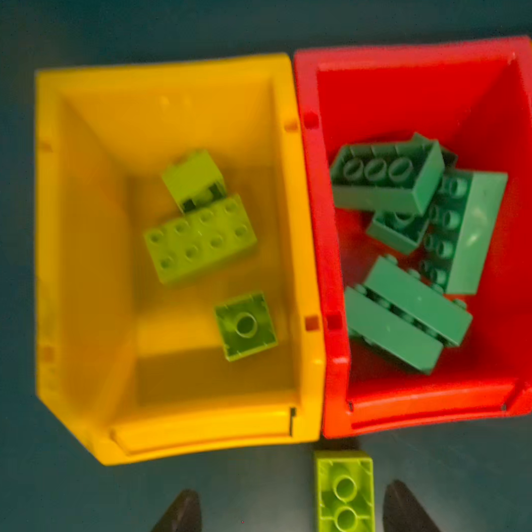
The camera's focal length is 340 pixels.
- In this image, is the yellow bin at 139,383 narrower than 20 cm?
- Yes
